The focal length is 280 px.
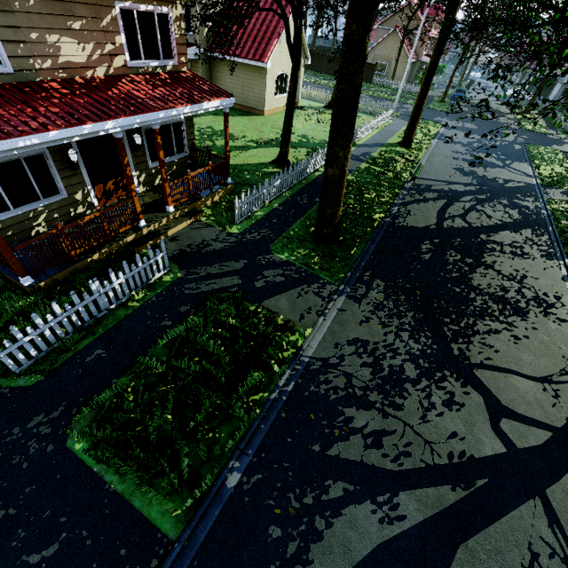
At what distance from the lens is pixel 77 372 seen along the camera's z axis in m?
5.84

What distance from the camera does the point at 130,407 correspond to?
5477 millimetres

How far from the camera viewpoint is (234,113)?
849 inches

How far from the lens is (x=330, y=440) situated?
553 cm

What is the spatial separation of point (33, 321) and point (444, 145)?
87.5 feet

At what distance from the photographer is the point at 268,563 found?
4.20m

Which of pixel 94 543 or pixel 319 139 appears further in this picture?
pixel 319 139

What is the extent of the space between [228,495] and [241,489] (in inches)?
9.0

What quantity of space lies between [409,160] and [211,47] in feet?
43.6

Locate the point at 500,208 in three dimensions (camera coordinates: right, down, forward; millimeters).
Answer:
(11093, -3895, 14578)

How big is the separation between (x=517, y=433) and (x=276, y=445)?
5157mm

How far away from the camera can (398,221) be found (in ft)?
40.6

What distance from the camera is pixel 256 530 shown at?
14.6 ft

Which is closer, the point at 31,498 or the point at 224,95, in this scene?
the point at 31,498

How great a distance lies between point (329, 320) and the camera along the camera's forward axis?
25.6ft

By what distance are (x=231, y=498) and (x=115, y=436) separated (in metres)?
2.29

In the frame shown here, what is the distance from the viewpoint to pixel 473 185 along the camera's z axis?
54.0 ft

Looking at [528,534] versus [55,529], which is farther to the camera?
[528,534]

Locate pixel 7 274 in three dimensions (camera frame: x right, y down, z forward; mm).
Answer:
(-6723, -227, 6906)

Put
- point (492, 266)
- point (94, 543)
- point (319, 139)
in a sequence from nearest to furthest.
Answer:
1. point (94, 543)
2. point (492, 266)
3. point (319, 139)

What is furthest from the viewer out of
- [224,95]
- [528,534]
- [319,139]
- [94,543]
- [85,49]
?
[319,139]

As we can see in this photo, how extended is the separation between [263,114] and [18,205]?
1877cm

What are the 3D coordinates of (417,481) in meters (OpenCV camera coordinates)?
(2.43, 3.60, 5.17)
